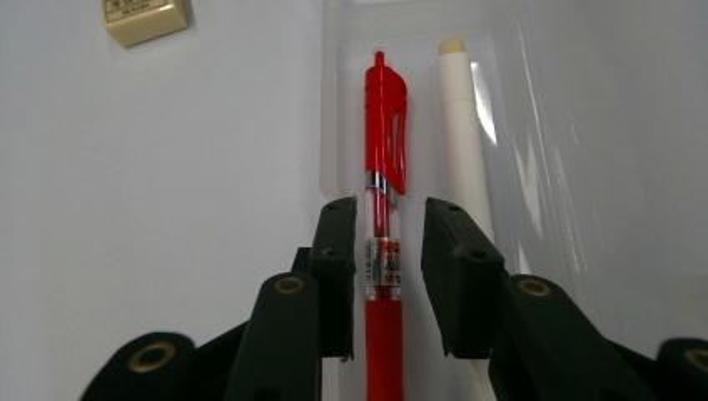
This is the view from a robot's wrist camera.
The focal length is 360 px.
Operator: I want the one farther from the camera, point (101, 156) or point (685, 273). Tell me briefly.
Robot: That would be point (101, 156).
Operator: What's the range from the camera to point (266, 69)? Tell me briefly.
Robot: Roughly 157 millimetres from the viewpoint.
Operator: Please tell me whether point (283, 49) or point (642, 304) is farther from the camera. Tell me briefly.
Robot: Point (283, 49) is more distant.
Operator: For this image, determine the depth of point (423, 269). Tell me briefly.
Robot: It's 117 millimetres away.
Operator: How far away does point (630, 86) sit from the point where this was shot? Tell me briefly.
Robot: Somewhere near 138 millimetres.
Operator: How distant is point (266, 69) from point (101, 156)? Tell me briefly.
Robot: About 78 millimetres, straight-line.
